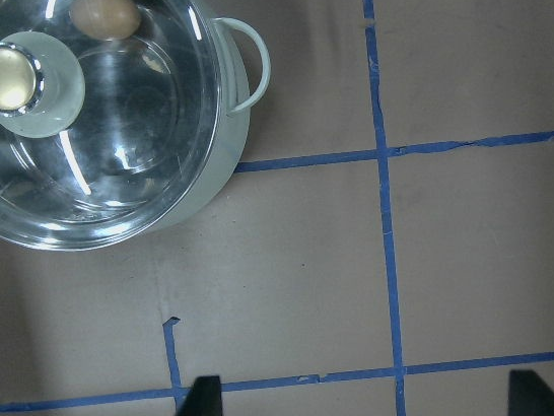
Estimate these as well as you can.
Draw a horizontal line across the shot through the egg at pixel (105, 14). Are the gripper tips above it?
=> no
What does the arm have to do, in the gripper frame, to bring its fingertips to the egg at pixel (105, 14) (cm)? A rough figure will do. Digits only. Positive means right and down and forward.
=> [-20, -20, 26]
